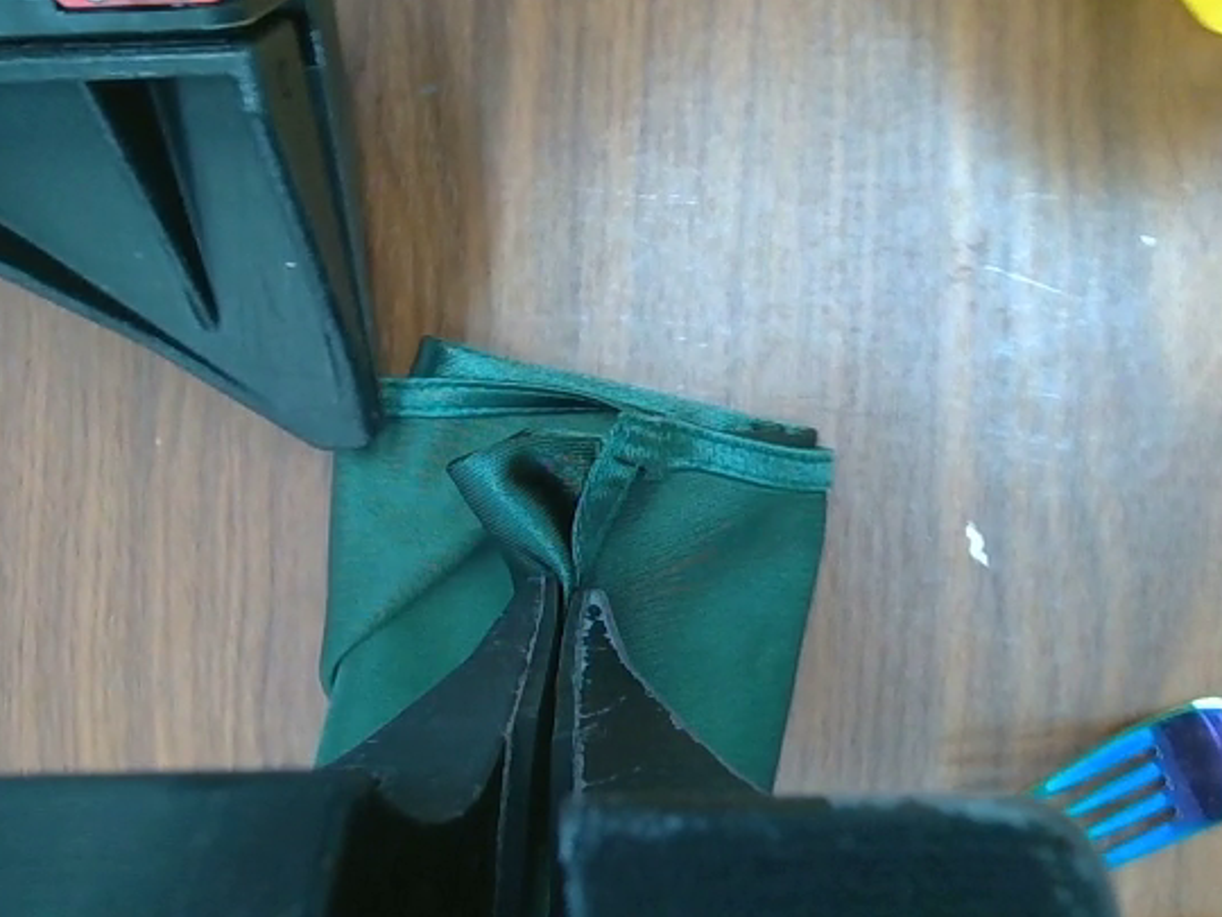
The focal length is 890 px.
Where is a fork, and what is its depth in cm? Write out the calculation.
Pixel: (1205, 761)
Edge pixels: (1158, 715), (1205, 830)
Apparent span = sqrt((1205 - 1158)**2 + (830 - 715)**2) = 124 px
Physical span ~ 2.3 cm
Depth = focal length * physical span / apparent span = 890 * 2.3 / 124 = 16.5 cm
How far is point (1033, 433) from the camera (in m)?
0.175
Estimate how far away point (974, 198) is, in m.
0.176
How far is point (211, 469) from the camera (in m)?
0.206
